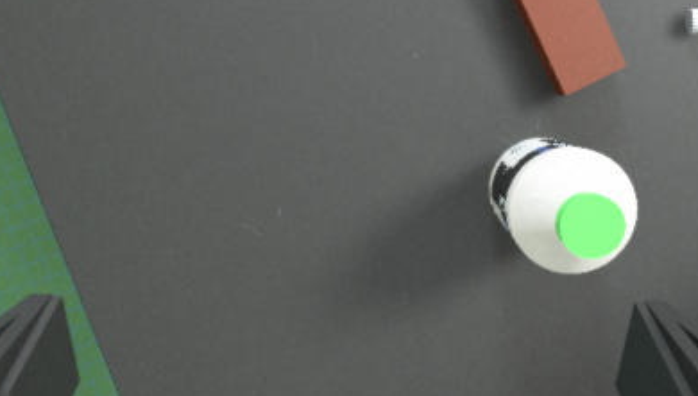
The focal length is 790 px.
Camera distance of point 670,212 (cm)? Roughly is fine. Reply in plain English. Close to 51 centimetres.
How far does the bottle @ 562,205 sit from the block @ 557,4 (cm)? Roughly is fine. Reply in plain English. Best guess: 16 centimetres.
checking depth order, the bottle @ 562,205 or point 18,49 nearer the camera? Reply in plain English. It's the bottle @ 562,205.
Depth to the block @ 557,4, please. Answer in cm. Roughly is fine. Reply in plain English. Somewhere near 47 centimetres.
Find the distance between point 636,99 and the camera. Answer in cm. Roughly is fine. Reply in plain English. Depth: 50 centimetres.
